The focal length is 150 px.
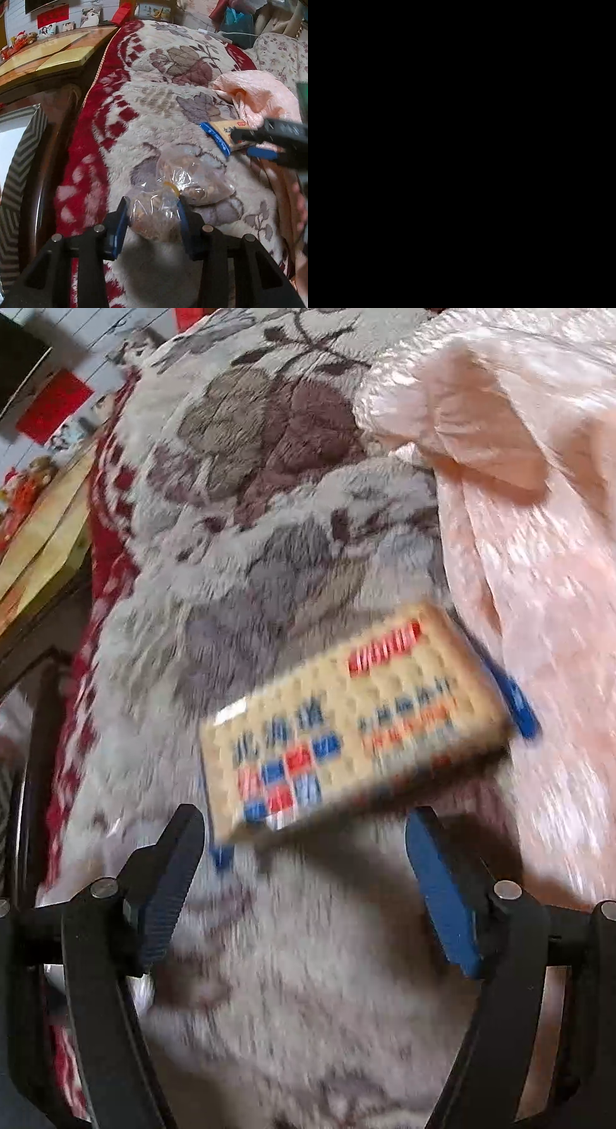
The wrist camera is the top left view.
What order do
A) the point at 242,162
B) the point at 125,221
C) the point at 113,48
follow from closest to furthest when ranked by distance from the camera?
the point at 125,221 < the point at 242,162 < the point at 113,48

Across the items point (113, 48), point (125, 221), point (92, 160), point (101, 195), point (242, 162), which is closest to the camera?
point (125, 221)

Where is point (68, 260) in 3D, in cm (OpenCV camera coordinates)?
(-4.8, 5.9, 5.5)

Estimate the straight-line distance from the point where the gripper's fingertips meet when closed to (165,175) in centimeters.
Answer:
2.8

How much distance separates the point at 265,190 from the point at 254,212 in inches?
2.44

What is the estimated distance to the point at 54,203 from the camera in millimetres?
135

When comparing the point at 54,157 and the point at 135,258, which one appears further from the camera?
the point at 54,157

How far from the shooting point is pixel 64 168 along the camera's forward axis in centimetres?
17.1

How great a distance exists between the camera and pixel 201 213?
13.8 cm

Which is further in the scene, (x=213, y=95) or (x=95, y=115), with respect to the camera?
(x=213, y=95)

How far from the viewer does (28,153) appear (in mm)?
132

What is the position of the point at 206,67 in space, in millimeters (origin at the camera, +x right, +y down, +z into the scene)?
(141, -236, 328)

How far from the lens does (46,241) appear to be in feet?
0.354

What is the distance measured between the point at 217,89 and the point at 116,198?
1.232 ft

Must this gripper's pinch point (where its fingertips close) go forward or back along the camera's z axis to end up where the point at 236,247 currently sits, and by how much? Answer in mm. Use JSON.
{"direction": "back", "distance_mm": 69}

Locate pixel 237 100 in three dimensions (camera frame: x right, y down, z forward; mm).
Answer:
(201, -131, 293)

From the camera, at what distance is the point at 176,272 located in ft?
0.360

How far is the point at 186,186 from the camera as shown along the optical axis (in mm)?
124

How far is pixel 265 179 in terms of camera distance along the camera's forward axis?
0.203 meters

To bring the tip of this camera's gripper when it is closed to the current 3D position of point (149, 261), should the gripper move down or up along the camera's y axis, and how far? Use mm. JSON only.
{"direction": "down", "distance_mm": 63}

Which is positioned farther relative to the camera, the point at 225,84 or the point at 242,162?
the point at 225,84

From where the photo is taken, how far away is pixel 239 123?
239 millimetres

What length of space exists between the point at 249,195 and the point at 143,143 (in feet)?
0.538

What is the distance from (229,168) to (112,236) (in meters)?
0.185

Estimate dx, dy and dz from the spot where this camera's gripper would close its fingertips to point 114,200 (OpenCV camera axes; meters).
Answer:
(-0.039, 0.005, 0.012)

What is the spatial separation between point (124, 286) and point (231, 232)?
0.445 ft

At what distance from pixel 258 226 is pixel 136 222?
0.179m
